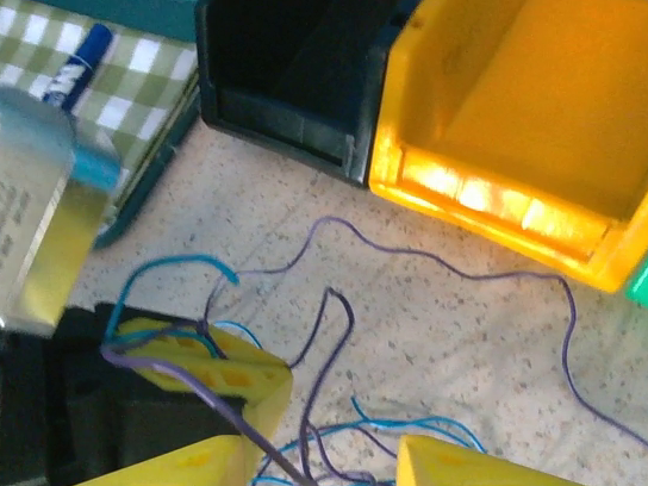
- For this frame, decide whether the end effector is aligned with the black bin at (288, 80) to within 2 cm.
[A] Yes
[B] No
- B
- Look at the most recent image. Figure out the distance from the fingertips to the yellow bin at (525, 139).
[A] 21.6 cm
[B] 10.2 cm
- A
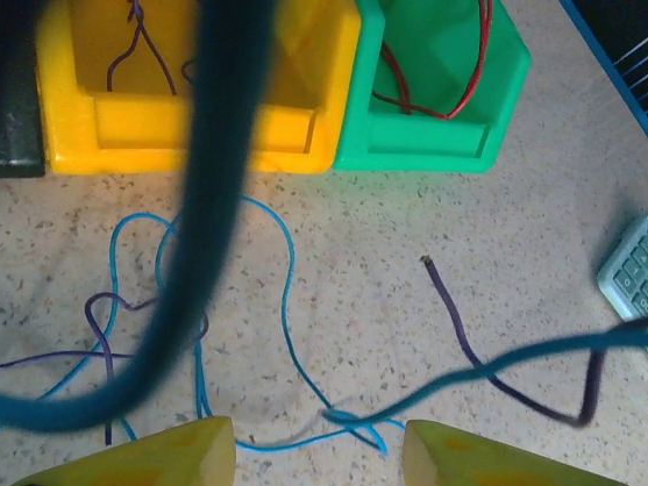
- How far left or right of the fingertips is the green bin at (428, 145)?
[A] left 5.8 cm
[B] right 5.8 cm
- B
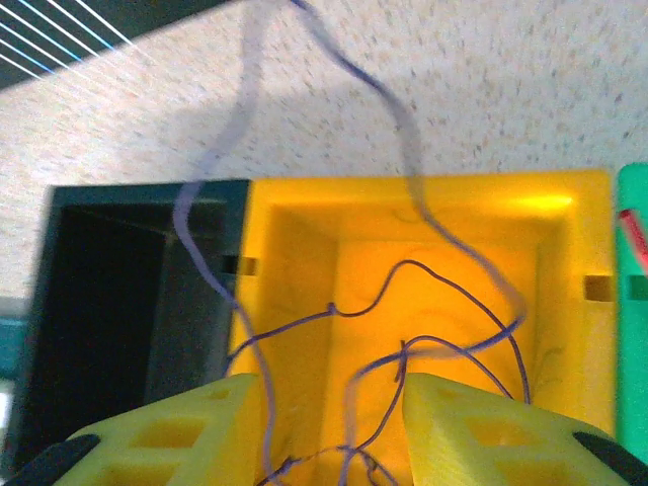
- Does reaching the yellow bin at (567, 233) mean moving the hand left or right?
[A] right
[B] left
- A
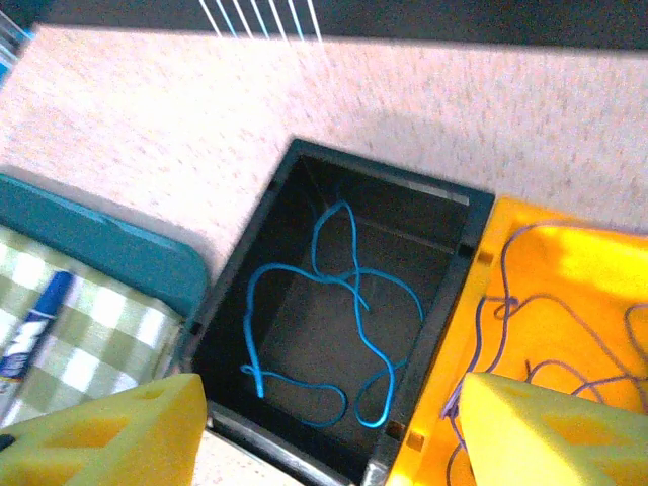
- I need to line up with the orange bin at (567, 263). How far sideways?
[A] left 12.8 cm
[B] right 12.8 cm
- B
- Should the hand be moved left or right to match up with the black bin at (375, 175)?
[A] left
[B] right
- B
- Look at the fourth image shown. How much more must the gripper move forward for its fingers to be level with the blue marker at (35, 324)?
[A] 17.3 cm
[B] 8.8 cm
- A
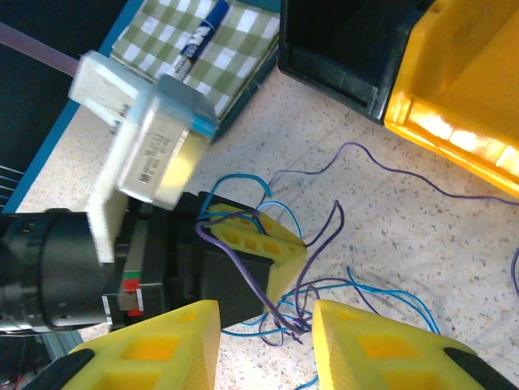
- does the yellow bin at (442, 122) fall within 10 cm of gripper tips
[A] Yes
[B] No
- B
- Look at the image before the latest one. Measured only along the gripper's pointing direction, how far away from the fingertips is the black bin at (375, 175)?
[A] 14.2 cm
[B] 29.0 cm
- A
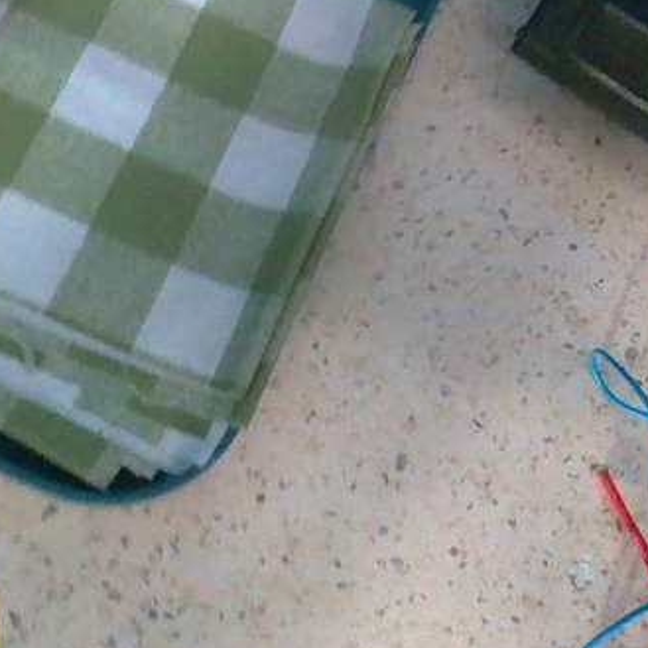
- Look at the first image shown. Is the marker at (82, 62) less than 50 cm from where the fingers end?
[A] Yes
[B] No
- A
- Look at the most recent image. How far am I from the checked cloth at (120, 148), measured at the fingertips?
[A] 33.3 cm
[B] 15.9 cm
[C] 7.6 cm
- B
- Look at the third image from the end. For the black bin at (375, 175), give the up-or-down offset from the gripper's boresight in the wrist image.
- Up 1.2 cm
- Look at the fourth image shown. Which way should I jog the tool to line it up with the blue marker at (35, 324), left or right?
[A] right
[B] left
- B
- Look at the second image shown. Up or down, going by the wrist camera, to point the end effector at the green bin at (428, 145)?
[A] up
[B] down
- A
